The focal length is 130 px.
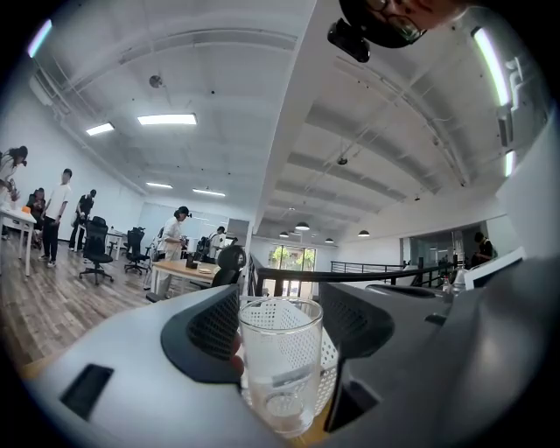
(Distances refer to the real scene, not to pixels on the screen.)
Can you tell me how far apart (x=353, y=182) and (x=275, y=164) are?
3814 millimetres

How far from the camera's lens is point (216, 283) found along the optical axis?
70.7 centimetres

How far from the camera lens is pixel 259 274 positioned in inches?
37.55

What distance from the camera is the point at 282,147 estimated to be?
1.253m

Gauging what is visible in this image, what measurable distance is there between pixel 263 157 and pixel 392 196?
5.509 metres

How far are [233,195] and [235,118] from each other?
379.7cm

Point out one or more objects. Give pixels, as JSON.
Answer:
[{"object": "basket", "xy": [329, 360]}, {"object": "cup", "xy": [281, 362]}]

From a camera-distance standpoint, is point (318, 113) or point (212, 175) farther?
point (212, 175)

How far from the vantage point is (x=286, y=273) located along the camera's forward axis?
1.041m

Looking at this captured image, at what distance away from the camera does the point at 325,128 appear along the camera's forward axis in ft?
7.646

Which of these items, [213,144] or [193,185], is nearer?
[213,144]

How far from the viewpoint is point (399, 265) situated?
4.833 meters

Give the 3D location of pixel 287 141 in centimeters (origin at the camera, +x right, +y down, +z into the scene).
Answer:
(8.2, -78.2, 116.7)

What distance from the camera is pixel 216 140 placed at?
125.17 inches

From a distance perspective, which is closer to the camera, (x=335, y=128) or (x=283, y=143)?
(x=283, y=143)

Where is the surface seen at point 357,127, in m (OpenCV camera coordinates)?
(1.724, -2.078, 2.285)

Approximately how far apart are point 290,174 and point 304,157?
1025 mm

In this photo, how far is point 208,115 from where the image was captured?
7.687 feet
